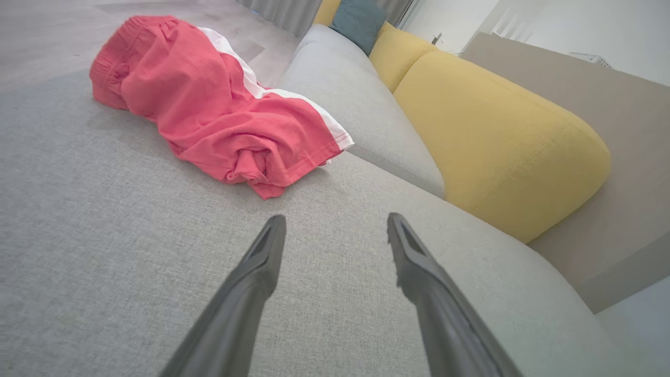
Input: What is the Euclidean distance between the spot at (526, 334) and the spot at (469, 15)? I need it in mm.
Output: Approximately 2176 millimetres.
Input: Guess how far the garment @ (220, 110) is from the lens. I need it in mm.
Output: Approximately 270 millimetres.
Input: Work out which of the spot at (469, 15) and the spot at (250, 40) is closer to the camera.
Output: The spot at (469, 15).
Input: How much distance separates the camera from the spot at (526, 334)? I need it in mm.
Output: Approximately 328 millimetres.
Input: Quick one: depth of the spot at (261, 171)? I need it in mm.
Output: Approximately 256 millimetres.
Input: From the viewpoint of this shot, is the spot at (518, 298) under 300 millimetres away?
Output: No.
